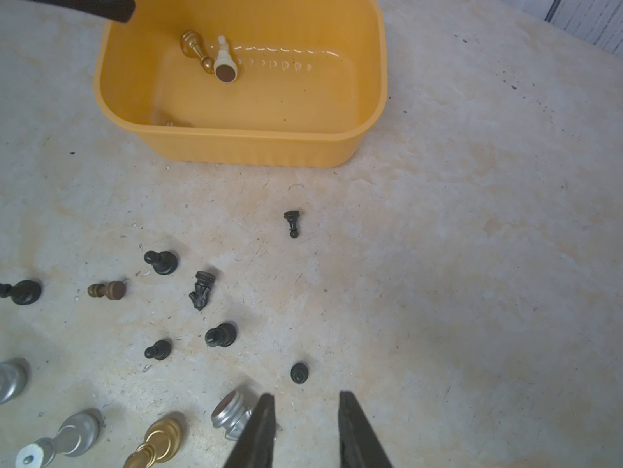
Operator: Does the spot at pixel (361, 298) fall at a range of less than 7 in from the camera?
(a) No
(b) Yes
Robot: a
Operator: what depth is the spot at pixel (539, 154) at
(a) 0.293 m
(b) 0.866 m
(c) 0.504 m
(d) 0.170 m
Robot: a
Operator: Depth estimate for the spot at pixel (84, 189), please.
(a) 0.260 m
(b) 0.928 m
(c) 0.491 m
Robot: a
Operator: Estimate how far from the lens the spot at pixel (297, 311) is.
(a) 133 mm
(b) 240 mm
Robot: b
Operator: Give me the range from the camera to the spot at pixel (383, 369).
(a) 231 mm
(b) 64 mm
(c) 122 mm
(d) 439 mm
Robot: a
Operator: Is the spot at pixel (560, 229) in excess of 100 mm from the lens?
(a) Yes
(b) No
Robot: a
